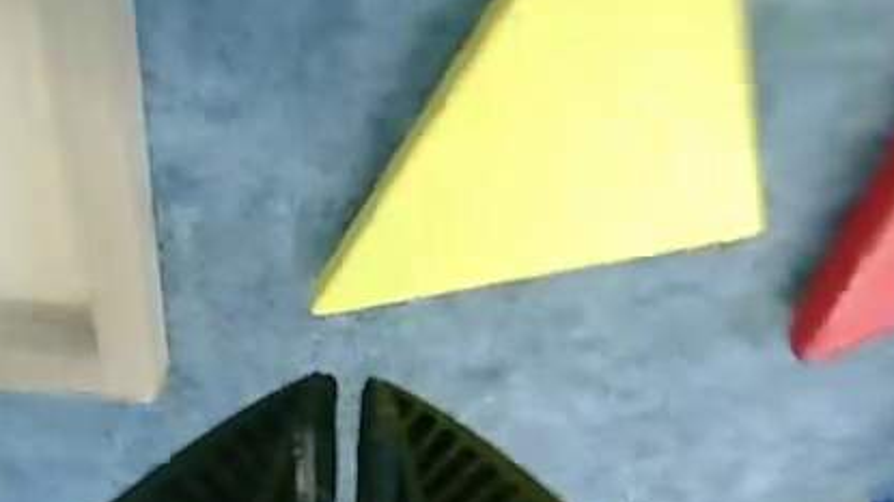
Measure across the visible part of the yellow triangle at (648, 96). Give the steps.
Physical size ≈ 4.3 cm
Edges: (495, 0), (758, 166)
Apparent size = √((758 - 495)² + (166 - 0)²) = 311 px
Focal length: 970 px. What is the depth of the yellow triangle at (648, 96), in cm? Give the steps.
Depth = focal length · physical size / apparent size = 970 · 4.3 / 311 = 13.4 cm
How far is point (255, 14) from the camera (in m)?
0.13
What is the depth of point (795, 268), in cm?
15.2
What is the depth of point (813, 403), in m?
0.17
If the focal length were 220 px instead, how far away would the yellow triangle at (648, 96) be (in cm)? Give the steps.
Depth = focal length · physical size / apparent size = 220 · 4.3 / 311 = 3.0 cm
